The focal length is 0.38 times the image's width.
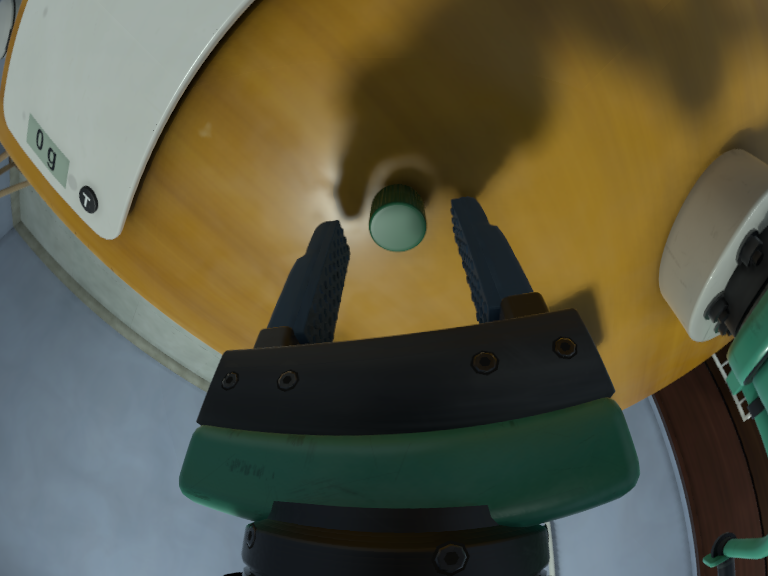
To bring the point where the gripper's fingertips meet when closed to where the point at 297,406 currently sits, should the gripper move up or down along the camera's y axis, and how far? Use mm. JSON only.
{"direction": "down", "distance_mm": 45}

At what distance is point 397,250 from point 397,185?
1.13 inches

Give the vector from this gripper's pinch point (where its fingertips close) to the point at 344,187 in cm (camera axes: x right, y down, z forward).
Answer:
(-2.3, -2.0, 0.7)

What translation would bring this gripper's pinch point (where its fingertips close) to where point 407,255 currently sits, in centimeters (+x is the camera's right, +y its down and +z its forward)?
(0.6, 0.8, 3.1)

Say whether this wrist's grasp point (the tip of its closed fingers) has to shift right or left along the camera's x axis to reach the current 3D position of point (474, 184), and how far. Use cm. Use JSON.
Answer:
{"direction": "right", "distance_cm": 3.5}

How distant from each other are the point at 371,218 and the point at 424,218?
0.069ft

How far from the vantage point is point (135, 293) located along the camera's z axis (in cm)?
127.4

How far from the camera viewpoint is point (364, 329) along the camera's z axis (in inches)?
7.43

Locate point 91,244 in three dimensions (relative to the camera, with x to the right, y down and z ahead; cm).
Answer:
(-22.7, -3.4, 14.5)

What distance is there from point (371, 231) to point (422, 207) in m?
0.023

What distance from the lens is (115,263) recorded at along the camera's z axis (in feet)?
0.515

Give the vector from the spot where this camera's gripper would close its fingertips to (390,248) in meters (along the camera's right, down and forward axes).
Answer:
(-0.003, 0.008, 0.004)

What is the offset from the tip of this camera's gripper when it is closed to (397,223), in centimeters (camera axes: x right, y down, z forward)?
(0.0, -0.1, -0.4)

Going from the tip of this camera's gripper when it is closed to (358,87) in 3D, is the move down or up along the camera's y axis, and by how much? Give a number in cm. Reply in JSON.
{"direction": "up", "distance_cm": 5.3}

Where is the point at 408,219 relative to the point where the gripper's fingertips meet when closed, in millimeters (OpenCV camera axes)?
(4, -2, -5)

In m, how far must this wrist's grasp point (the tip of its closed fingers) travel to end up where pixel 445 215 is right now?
0.029

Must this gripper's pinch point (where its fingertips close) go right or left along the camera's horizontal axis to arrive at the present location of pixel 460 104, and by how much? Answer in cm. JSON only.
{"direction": "right", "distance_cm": 2.5}

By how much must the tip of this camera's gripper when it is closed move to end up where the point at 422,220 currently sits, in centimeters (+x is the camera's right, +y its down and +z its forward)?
(1.0, -0.2, -0.5)

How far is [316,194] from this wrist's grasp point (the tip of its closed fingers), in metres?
0.042

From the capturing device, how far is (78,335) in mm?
1149
